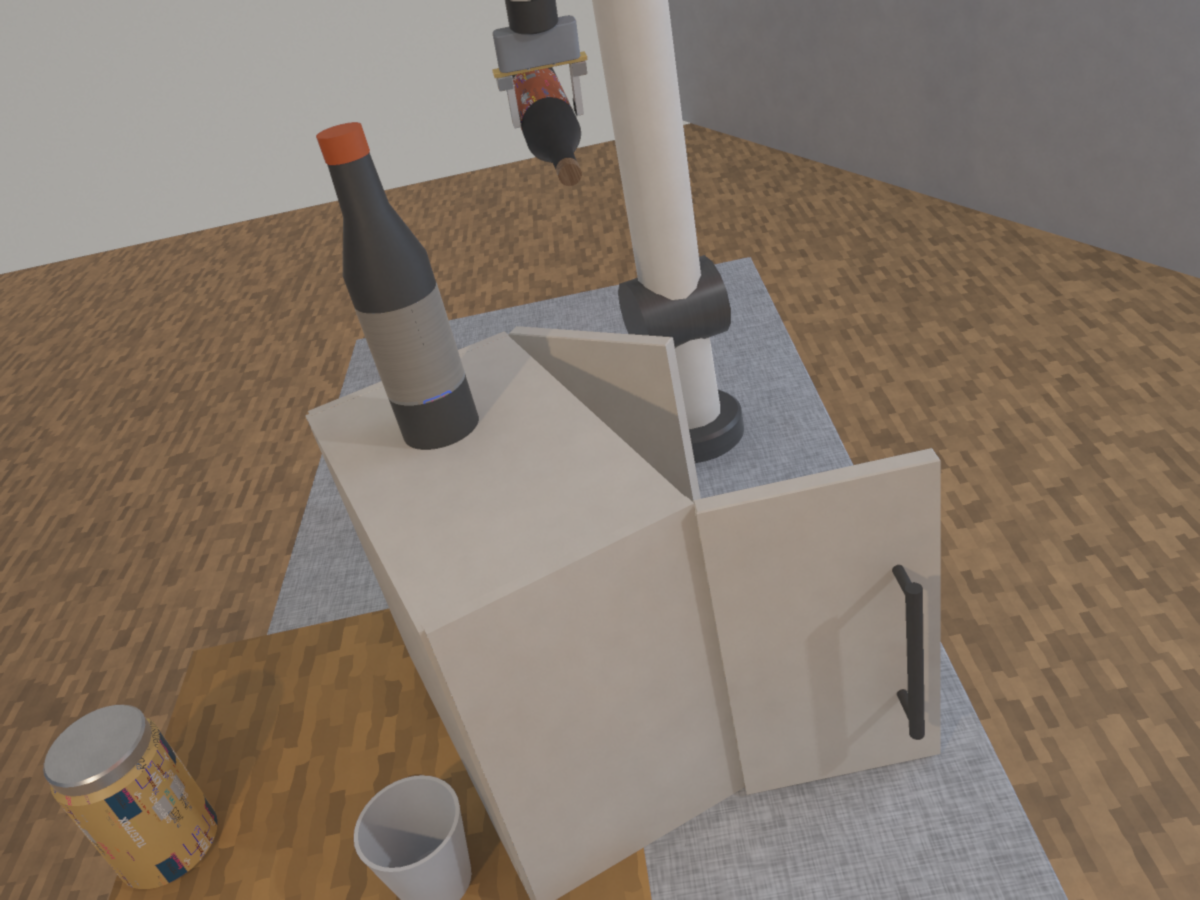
[request] What size is the jar along its longest edge (m)? No need to be exact. Leave out the unit.
[reply] 0.15
[request] What size is the bottle at <397, 301> along its longest edge (m)? No need to be exact. Leave out the unit.
[reply] 0.23
[request] I need the width of the bottle at <397, 301>. Give it in m. No need to be exact. Leave out the unit.
[reply] 0.06
[request] Estimate, in the real 3D scene, the distance from the bottle at <397, 301> to the jar at <131, 796>. Give it in m. No need to be exact. Leave out the unit.
[reply] 0.44
